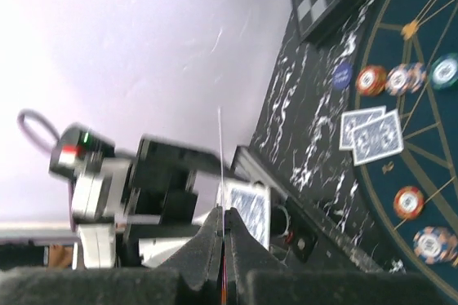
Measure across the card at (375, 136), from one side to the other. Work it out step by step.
Physical size ~ 6.3 cm
Edge pixels: (370, 120), (382, 158)
Size in the image = sqrt((382 - 370)**2 + (158 - 120)**2) = 40 px
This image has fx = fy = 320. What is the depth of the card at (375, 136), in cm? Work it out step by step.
Depth = focal length * physical size / size in the image = 320 * 6.3 / 40 = 50.4 cm
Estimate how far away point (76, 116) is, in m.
0.749
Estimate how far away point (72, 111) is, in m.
0.739
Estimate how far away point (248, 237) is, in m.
0.102
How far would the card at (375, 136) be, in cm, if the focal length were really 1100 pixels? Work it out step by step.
Depth = focal length * physical size / size in the image = 1100 * 6.3 / 40 = 173.2 cm
